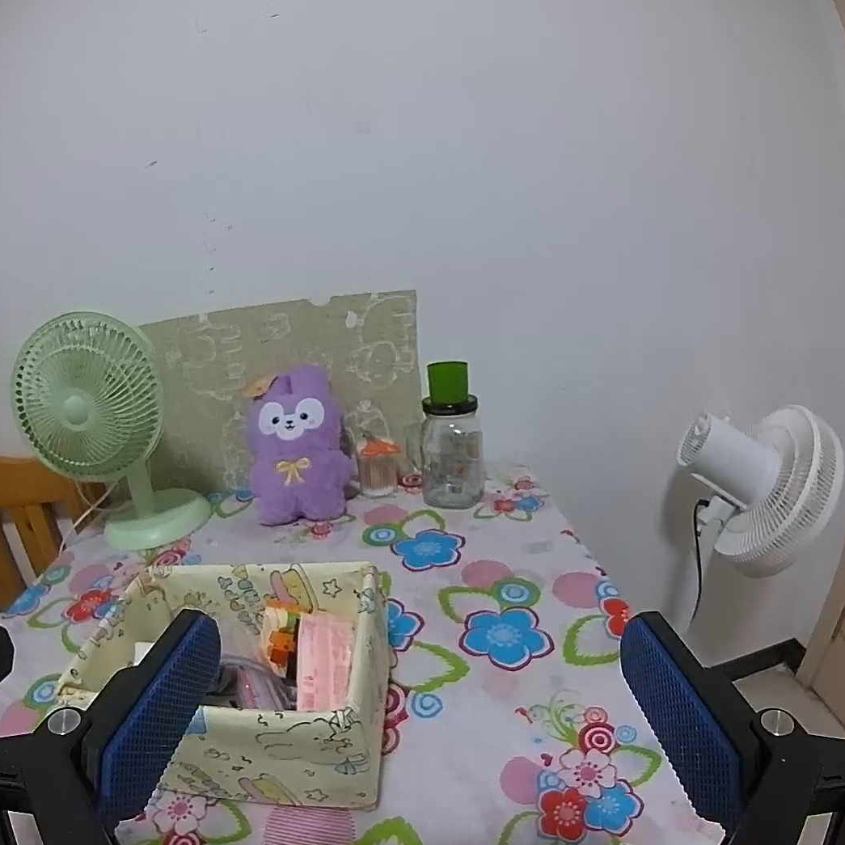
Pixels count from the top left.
- If the wrist camera were aimed at the purple plush toy, which way should it pan to aim at the white fan, right or left?
= right
- If a card slides sideways across the lens and the white fan is still visible after the purple plush toy is hidden, which side did the card come from, right or left?
= left
